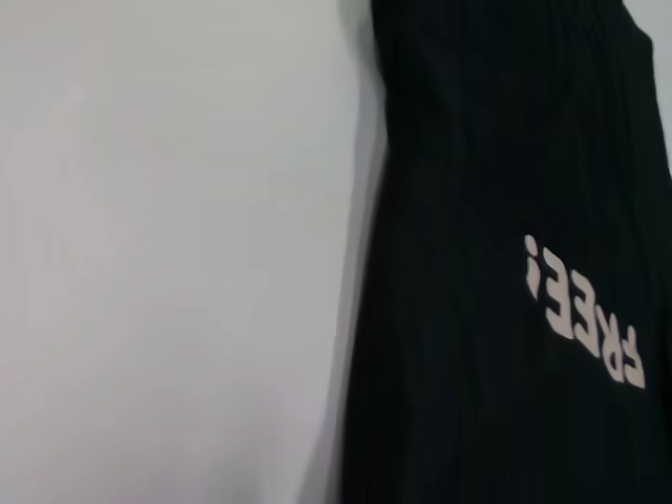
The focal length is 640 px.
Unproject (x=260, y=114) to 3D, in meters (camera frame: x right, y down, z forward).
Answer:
(-0.025, -0.052, 0.236)

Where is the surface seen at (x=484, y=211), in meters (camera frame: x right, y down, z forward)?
(0.084, -0.024, 0.347)

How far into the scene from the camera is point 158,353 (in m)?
0.177

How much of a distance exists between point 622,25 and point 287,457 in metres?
0.671

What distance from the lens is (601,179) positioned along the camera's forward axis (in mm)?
518

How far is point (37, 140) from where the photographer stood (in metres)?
0.167

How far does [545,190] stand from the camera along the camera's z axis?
0.425 meters

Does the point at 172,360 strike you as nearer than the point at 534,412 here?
Yes

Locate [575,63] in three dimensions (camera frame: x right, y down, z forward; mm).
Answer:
(207, -161, 540)

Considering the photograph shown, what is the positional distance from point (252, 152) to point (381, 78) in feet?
0.356

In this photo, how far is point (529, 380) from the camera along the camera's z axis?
33.2 cm

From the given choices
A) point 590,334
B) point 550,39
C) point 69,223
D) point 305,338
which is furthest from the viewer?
point 550,39

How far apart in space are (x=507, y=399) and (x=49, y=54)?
240 mm

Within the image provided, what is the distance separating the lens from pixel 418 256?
10.79 inches

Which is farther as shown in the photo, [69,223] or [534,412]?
[534,412]

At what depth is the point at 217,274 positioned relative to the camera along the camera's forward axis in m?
0.200

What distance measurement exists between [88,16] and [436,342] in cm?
17.5

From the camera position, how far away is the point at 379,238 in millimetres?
270

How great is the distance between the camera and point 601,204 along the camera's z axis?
0.503m

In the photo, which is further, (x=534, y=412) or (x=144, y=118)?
(x=534, y=412)

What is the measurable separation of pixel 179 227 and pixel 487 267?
0.620ft

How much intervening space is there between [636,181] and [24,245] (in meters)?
0.566

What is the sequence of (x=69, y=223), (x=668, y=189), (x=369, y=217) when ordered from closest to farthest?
1. (x=69, y=223)
2. (x=369, y=217)
3. (x=668, y=189)
